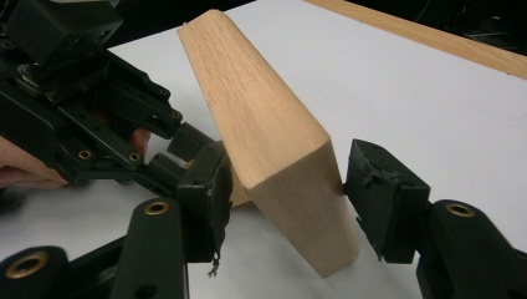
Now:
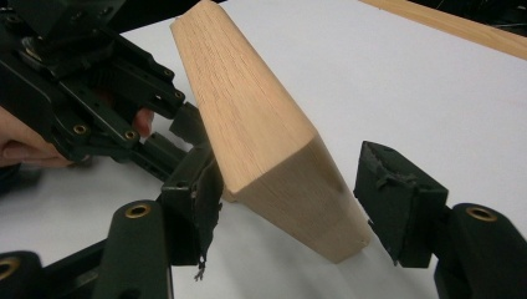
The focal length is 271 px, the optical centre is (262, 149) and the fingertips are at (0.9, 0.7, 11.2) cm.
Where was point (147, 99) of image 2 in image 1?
[144, 119]
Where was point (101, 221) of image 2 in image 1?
[101, 239]
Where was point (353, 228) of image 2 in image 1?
[345, 240]
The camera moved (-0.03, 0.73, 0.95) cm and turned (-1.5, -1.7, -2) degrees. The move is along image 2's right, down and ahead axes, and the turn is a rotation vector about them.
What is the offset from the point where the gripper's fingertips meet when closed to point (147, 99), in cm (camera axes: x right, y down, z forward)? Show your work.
Match in image 1: (144, 119)
Lens distortion: small
Without the rotation = (144, 119) rotated by (1.5, 1.7, 2) degrees = (154, 108)
Disparity in y = 108 − 99 = 9 px, too small to triangulate
Depth by eye ≈ 18.1 cm
Right of the camera = (x − centre x) × depth / focal length = (147 − 262) × 18.1 / 271 = -7.7 cm
Down from the camera = (y − centre y) × depth / focal length = (99 − 149) × 18.1 / 271 = -3.3 cm
Offset = (right, down, depth) − fingertips = (-7.7, -3.3, 18.1) − (0.9, 0.7, 11.2) = (-8.6, -4.0, 6.9) cm
Between the fingers? no
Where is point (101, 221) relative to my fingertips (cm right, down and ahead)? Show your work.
Match in image 1: (101, 239)
Lens distortion: small
Without the rotation = (101, 239) rotated by (1.5, 1.7, 2) degrees = (110, 224)
Disparity in x = 110 − 101 = 9 px, too small to triangulate
Depth by eye ≈ 19.8 cm
Right of the camera = (x − centre x) × depth / focal length = (101 − 262) × 19.8 / 271 = -11.8 cm
Down from the camera = (y − centre y) × depth / focal length = (221 − 149) × 19.8 / 271 = 5.3 cm
Offset = (right, down, depth) − fingertips = (-11.8, 5.3, 19.8) − (0.9, 0.7, 11.2) = (-12.7, 4.6, 8.6) cm
Between the fingers? no
